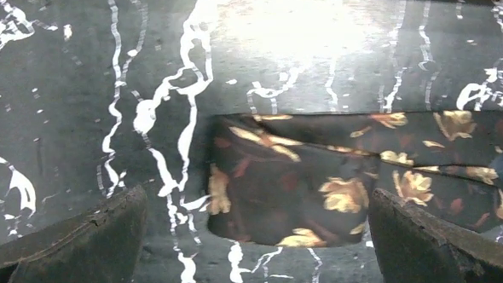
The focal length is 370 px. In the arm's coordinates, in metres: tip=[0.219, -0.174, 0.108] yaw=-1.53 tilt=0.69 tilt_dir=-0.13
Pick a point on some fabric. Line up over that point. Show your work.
Fabric: pixel (300, 166)
Where the gripper would land: (246, 170)
Offset right in the picture ≈ 0.028 m
Offset up in the picture ≈ 0.002 m
Picture right, in the arm's axes = (cos(yaw), sin(yaw)) = (cos(-1.53), sin(-1.53)) = (0.041, -0.999)
Picture up, in the arm's axes = (-sin(yaw), cos(yaw)) = (0.999, 0.041)
Move = offset right * picture right + offset up * picture up = 0.028 * (0.041, -0.999) + 0.002 * (0.999, 0.041) = (0.003, -0.028) m
Goal = tip + move = (0.219, -0.174) + (0.003, -0.028) = (0.222, -0.202) m
Distance to move = sqrt(0.003^2 + (-0.028)^2) = 0.028 m
Lined up before moving (within 0.02 m)? 0.028 >= 0.02, so no
